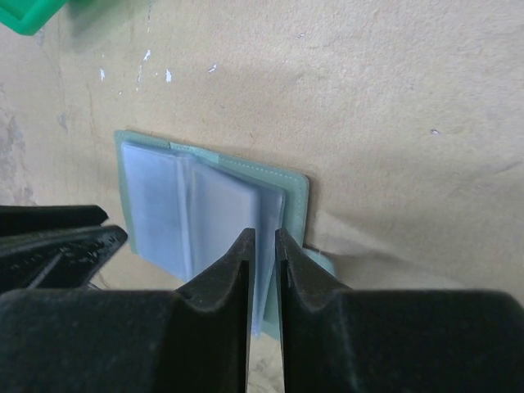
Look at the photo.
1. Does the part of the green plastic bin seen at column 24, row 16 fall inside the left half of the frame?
yes
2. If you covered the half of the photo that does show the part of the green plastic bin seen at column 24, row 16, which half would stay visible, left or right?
right
